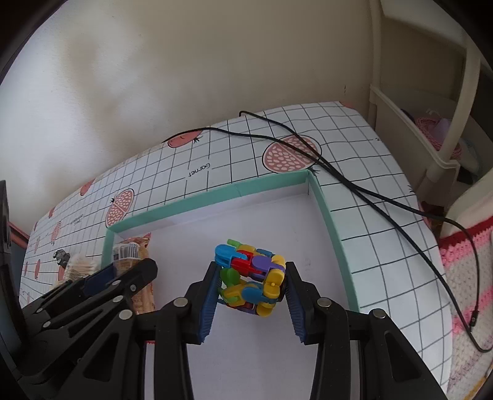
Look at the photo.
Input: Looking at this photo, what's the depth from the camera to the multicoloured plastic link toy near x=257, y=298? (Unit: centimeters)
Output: 9.8
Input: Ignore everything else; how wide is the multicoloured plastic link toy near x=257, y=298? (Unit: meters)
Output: 0.038
